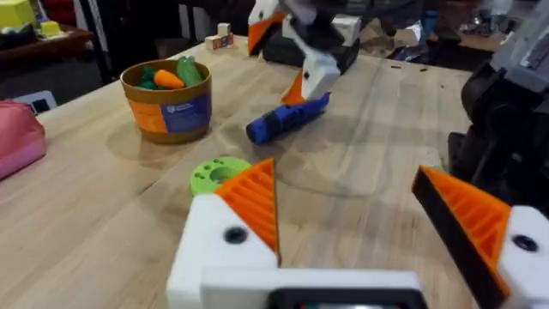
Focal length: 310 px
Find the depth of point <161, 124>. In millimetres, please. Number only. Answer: 480
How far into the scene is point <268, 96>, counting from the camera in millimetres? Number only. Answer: 675
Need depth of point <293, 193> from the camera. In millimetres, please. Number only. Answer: 425
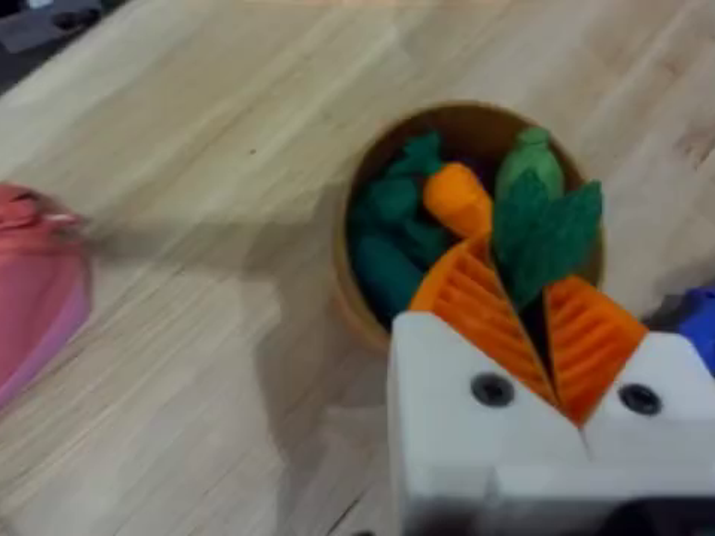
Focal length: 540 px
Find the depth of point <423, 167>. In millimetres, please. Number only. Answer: 292
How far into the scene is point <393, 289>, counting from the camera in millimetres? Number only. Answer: 272
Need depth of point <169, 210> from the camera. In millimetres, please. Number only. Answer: 349
